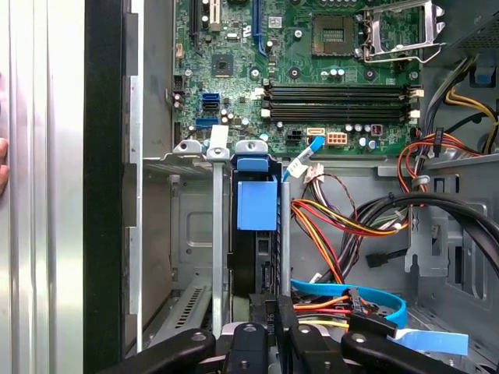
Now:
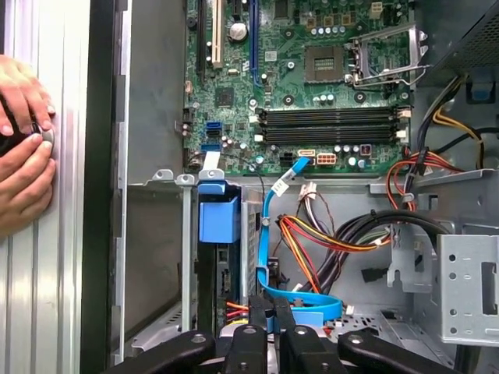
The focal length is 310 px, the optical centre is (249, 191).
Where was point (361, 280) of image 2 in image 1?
[365, 266]
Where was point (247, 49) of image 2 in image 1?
[249, 12]
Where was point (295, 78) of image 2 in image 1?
[302, 49]
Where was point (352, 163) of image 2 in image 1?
[363, 143]
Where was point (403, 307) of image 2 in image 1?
[405, 291]
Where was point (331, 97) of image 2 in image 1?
[342, 71]
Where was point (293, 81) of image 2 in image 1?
[300, 52]
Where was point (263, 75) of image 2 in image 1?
[269, 43]
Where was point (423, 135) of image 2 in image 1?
[433, 116]
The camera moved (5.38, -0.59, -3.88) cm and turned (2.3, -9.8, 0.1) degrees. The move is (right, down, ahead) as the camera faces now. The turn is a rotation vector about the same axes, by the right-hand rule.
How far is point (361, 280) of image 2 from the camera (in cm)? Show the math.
Match in image 1: (365, 266)
Lens distortion: small
Corrected for the turn = (365, 266) rotated by (-2.3, 9.8, -0.1) degrees = (432, 286)
Disparity in x = 432 - 361 = 71 px
Pixels from centre = 432 - 249 = 183 px
Depth = (focal length * move right - pixels from centre * move ahead) / disparity = (310 * 5.38 - 183 * (-3.88)) / 71 = (1667.8 - (-710.04)) / 71 = 2377.84 / 71 = 33.5 cm
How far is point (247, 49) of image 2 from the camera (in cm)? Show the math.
Match in image 1: (249, 12)
Lens distortion: small
Corrected for the turn = (249, 12) rotated by (-2.3, 9.8, -0.1) degrees = (302, 26)
Disparity in x = 302 - 247 = 55 px
Pixels from centre = 302 - 249 = 53 px
Depth = (focal length * move right - pixels from centre * move ahead) / disparity = (310 * 5.38 - 53 * (-3.88)) / 55 = (1667.8 - (-205.64)) / 55 = 1873.44 / 55 = 34.1 cm
